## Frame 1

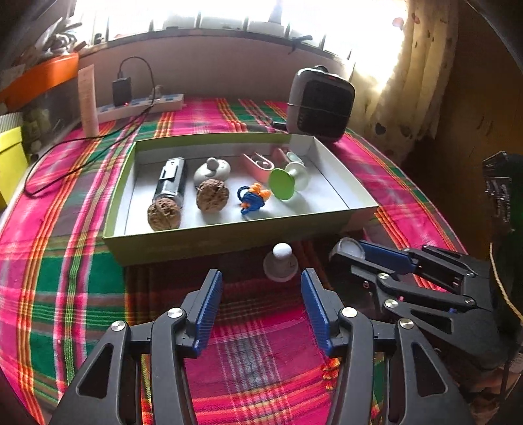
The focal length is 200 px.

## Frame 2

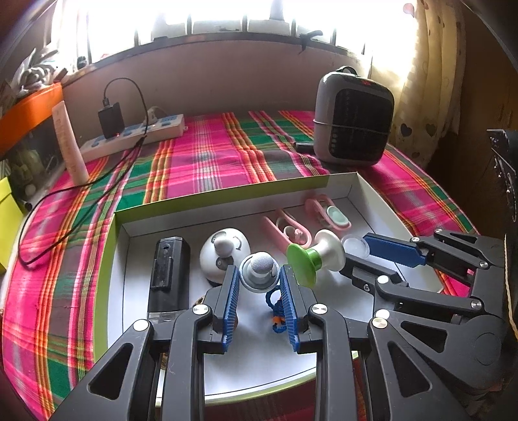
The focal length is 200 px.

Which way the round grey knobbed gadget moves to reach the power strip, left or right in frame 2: left.
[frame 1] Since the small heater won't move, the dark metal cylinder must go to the right in the image to meet it.
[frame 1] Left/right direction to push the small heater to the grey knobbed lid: left.
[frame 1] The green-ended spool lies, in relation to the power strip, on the right side of it in the image.
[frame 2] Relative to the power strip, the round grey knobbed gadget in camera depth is closer.
